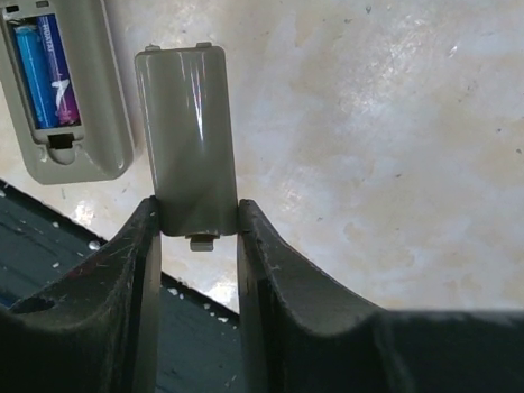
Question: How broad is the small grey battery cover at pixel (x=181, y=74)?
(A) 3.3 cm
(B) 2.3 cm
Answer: B

